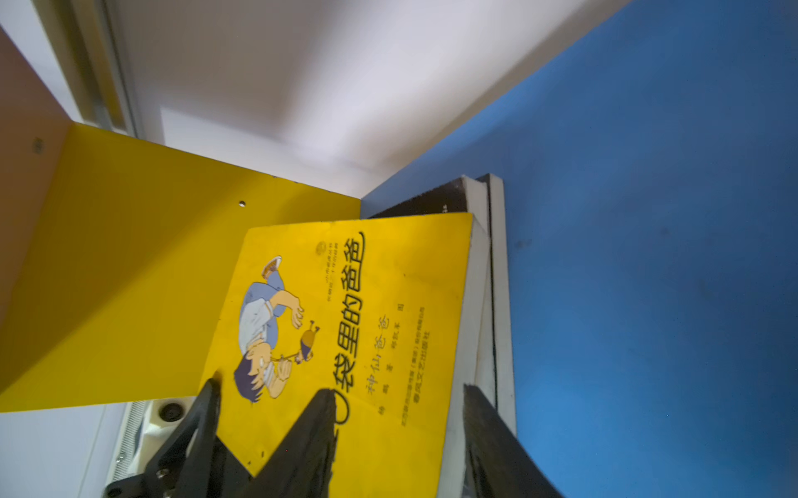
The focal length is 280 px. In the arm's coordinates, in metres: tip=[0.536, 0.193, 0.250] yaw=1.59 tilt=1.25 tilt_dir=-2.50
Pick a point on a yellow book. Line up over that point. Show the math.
Yellow book: pixel (353, 306)
Going straight down, the gripper lands at: (433, 399)
Offset right in the picture ≈ -0.042 m
Offset up in the picture ≈ 0.039 m
Picture right, in the arm's axes = (cos(yaw), sin(yaw)) = (cos(1.59), sin(1.59)) = (-0.019, 1.000)
Picture up, in the arm's axes = (-sin(yaw), cos(yaw)) = (-1.000, -0.019)
Move = offset right · picture right + offset up · picture up = -0.042 · (-0.019, 1.000) + 0.039 · (-1.000, -0.019) = (-0.038, -0.043) m
Goal = tip + move = (0.536, 0.193) + (-0.038, -0.043) = (0.498, 0.150) m
Length of the move = √((-0.038)² + (-0.043)²) = 0.057 m
Lined up already (within 0.02 m)? 0.057 ≥ 0.02, so no
